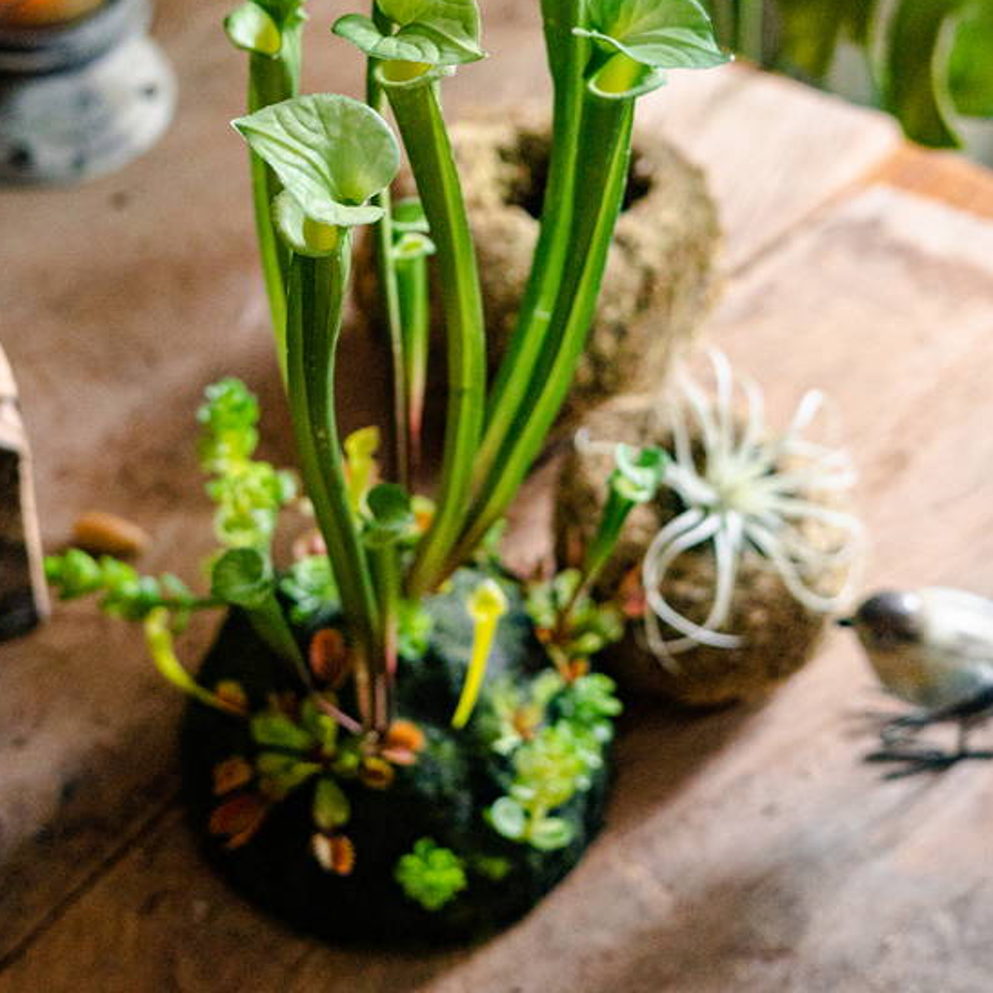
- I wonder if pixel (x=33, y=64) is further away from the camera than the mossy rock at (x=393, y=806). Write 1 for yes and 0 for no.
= 1
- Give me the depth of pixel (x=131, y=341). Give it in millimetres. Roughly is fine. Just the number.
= 848
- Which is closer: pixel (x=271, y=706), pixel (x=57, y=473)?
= pixel (x=271, y=706)
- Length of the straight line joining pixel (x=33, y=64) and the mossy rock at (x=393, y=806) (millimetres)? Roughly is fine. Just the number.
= 348
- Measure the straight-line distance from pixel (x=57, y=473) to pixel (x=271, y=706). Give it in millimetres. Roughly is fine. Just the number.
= 149
